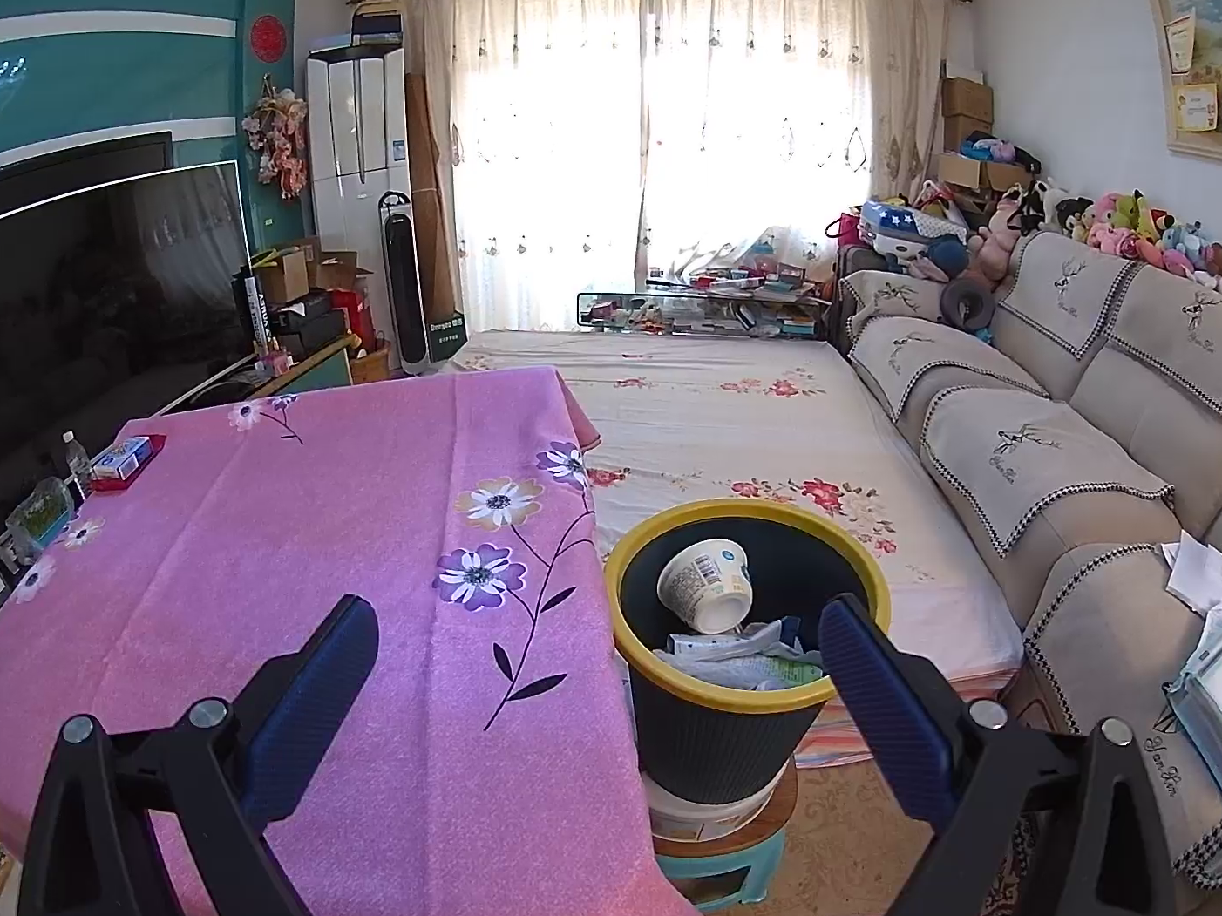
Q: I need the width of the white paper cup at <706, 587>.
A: 0.087 metres
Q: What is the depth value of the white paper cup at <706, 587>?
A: 0.466 metres
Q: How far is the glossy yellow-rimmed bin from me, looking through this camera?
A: 0.379 metres
